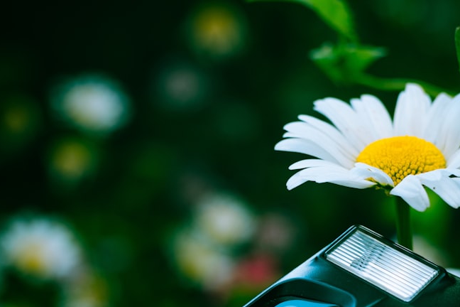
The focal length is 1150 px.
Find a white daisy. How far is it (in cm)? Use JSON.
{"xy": [395, 146], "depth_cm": 24.4}
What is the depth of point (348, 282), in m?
0.234
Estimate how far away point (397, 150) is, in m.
0.243
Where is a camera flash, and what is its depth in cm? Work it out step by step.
Pixel: (382, 265)
Edge pixels: (334, 246), (427, 284)
Apparent size = sqrt((427 - 334)^2 + (284 - 246)^2) = 100 px
True size: about 2.1 cm
Depth = focal length * true size / apparent size = 1150 * 2.1 / 100 = 24.1 cm
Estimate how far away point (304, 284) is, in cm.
23.8
